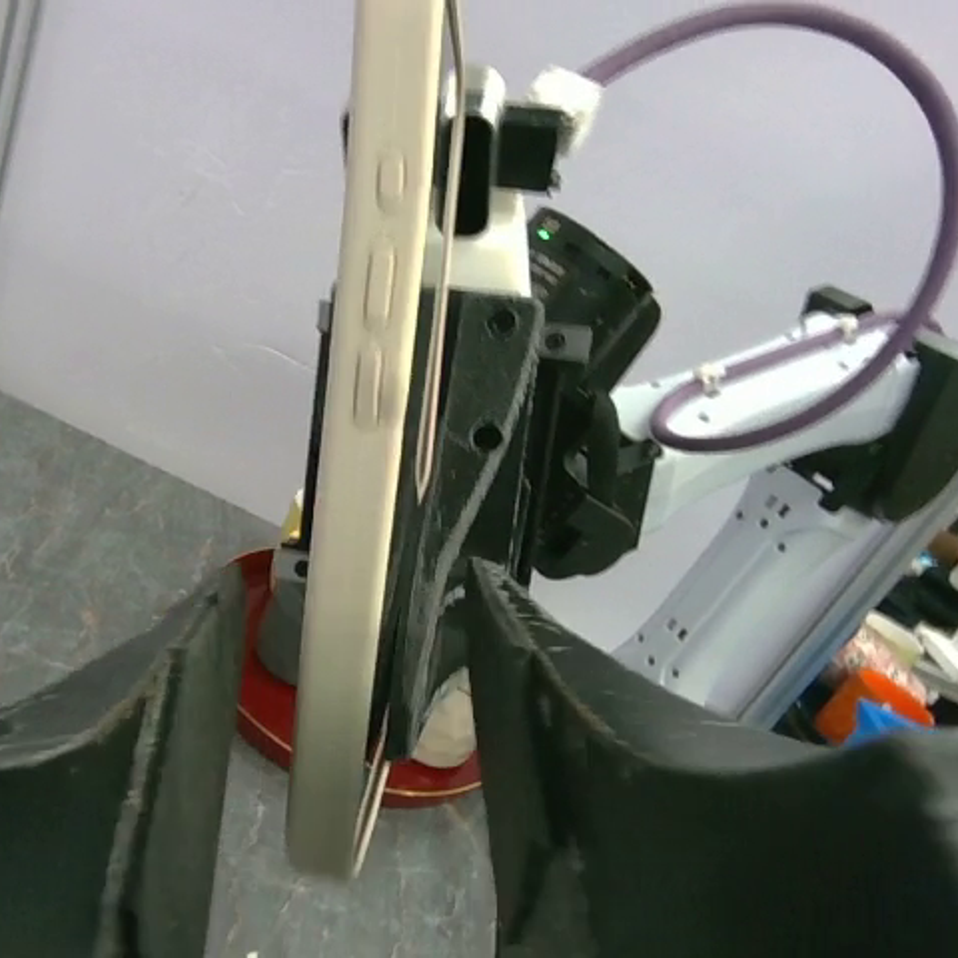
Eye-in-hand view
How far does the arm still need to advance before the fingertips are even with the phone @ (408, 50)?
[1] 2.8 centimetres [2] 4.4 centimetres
1
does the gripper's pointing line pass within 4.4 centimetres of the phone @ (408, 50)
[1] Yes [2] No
2
